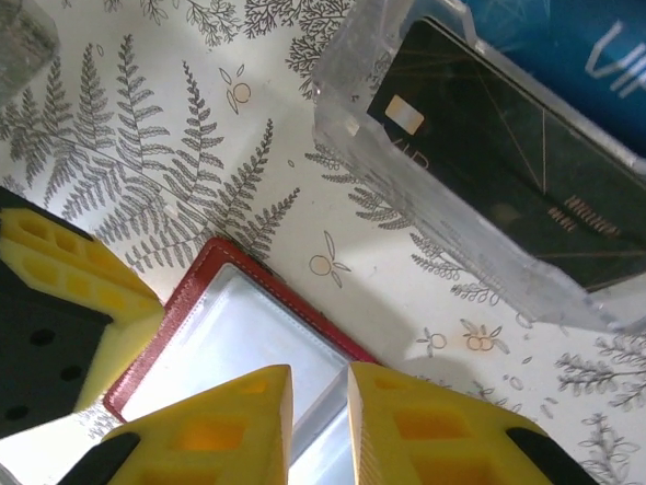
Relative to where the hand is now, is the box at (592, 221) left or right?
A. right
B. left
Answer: A
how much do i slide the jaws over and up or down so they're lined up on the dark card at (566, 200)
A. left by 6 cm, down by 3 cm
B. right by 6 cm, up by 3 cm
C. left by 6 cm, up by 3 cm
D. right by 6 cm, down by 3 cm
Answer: B
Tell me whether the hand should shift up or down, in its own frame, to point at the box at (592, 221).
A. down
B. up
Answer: B
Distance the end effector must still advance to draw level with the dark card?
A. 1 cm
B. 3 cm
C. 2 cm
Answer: B
